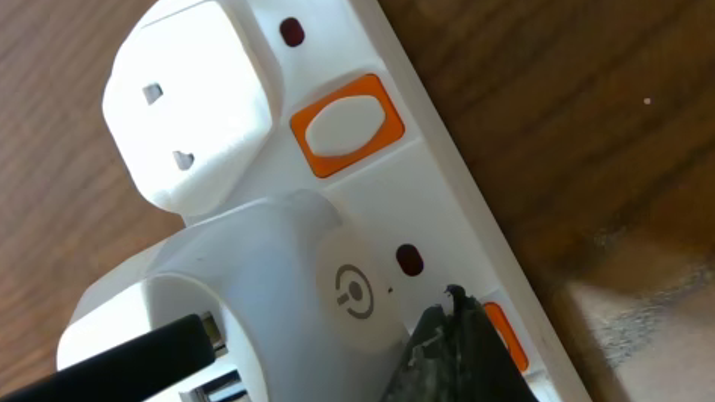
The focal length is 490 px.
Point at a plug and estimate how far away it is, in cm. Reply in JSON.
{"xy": [189, 118], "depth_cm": 11.5}
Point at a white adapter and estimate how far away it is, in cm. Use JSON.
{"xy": [271, 108], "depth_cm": 10.8}
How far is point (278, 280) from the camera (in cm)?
7.9
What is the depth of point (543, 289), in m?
0.122
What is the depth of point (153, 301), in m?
0.084
